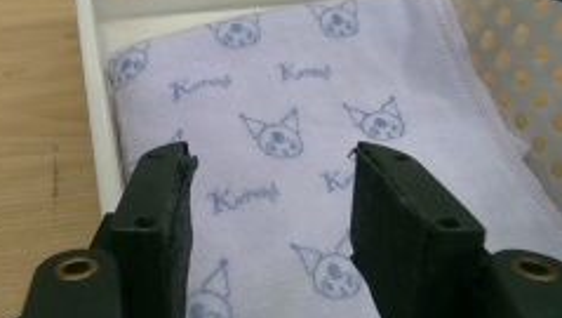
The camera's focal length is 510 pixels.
Find how much deeper the spot at (x=48, y=170) is than the spot at (x=233, y=241) in this image. Tell me briefly.
The spot at (x=48, y=170) is farther by 41 millimetres.
For this image, determine the depth of the spot at (x=506, y=55). Tell me briefly.
It's 267 millimetres away.
Compare the depth of the spot at (x=462, y=229) and the spot at (x=52, y=135); which is closer to the camera? Tell me briefly.
That's the spot at (x=462, y=229).
how far the spot at (x=485, y=187) from the spot at (x=233, y=241)
Tell me briefly.
My estimate is 126 millimetres.
Distance between the spot at (x=506, y=55) and the spot at (x=462, y=229) please
Tell me briefly.
roughly 217 millimetres
